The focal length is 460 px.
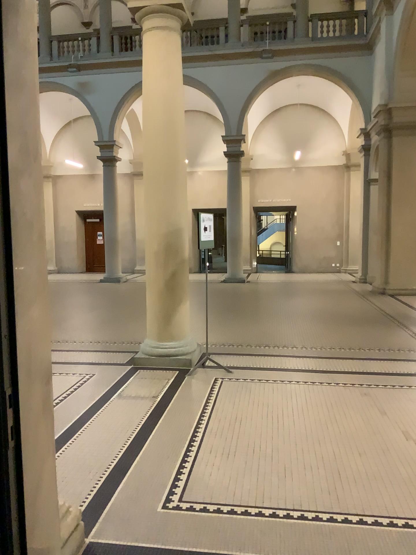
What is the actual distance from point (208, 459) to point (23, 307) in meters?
2.16

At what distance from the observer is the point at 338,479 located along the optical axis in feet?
9.61

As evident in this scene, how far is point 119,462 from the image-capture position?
3178 millimetres

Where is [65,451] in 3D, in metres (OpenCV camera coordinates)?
(-1.04, 1.31, 3.36)

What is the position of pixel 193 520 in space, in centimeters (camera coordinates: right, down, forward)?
(-8, 137, 253)

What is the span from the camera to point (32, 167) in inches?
59.1

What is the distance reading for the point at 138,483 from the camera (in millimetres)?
2900

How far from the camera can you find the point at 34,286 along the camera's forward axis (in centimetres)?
161

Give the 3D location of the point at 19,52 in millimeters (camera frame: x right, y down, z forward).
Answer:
(-557, -651, 1365)

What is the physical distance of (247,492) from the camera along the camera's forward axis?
2783mm

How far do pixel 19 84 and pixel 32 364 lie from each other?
97 centimetres

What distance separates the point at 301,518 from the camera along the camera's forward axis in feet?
8.31

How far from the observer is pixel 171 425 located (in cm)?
379

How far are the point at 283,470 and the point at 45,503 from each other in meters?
1.75

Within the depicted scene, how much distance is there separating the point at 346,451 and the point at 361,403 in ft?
3.23

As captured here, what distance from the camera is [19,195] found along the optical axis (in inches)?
58.3
